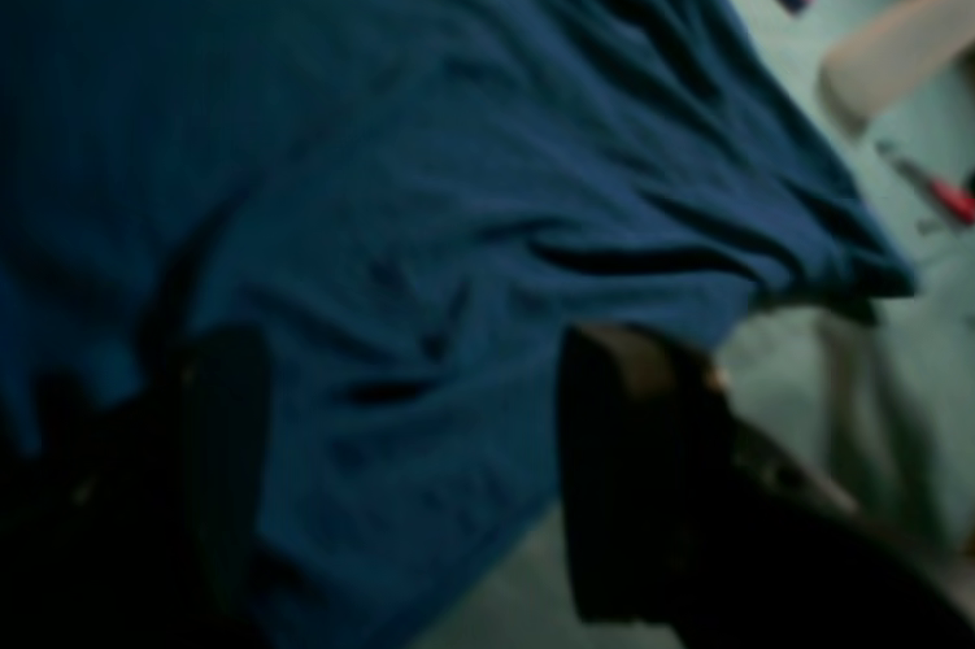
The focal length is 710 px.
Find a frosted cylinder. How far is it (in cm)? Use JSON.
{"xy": [961, 5], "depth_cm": 57.3}
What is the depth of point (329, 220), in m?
0.25
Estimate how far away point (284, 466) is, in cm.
20.8
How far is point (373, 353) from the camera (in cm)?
24.1
